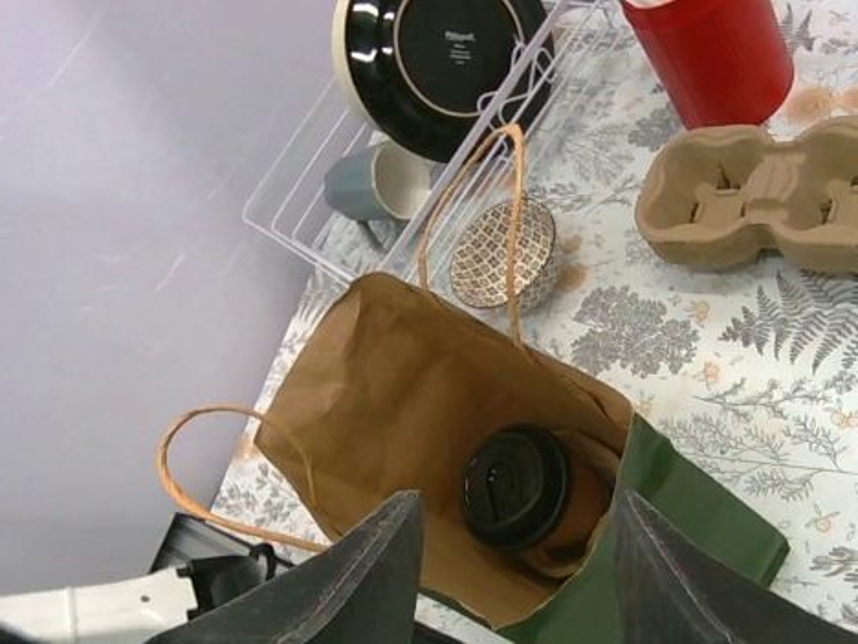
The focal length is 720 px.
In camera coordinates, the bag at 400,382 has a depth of 46.2 centimeters.
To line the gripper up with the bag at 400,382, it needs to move 7.7 centimeters to the left.
